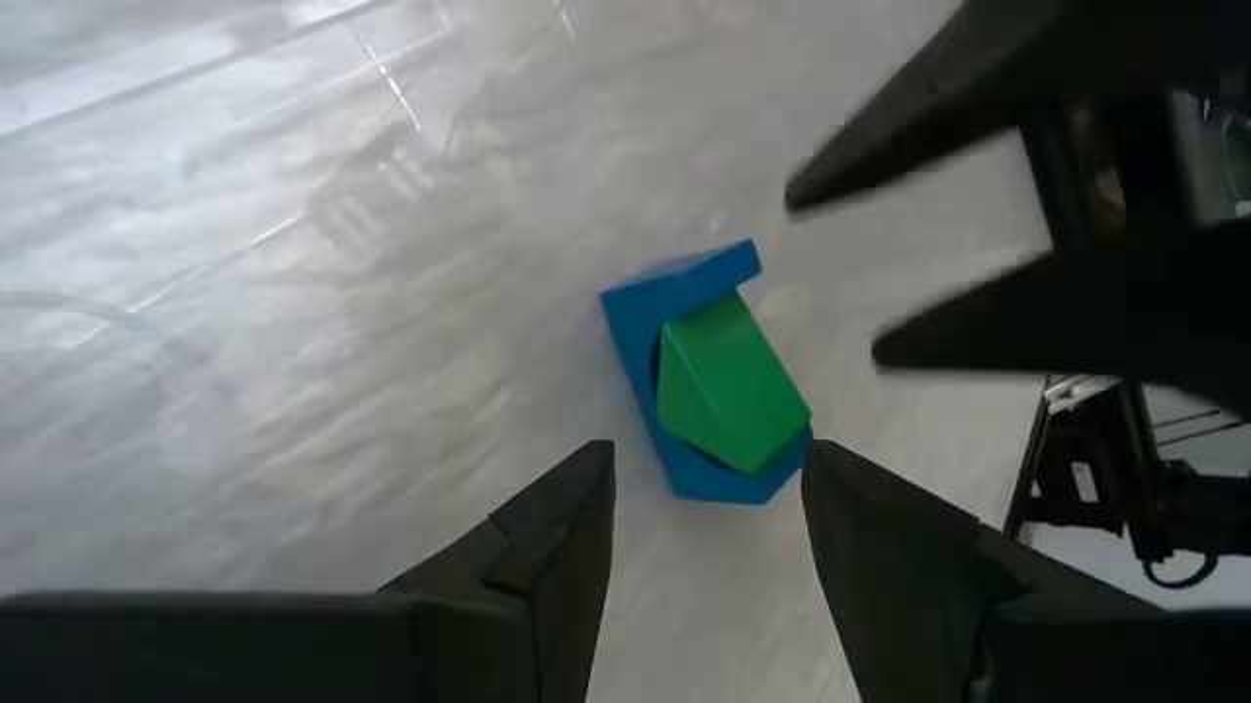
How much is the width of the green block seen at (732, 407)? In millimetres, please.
It measures about 32 millimetres.

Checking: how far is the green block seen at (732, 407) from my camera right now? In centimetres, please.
About 14.5 centimetres from the camera.

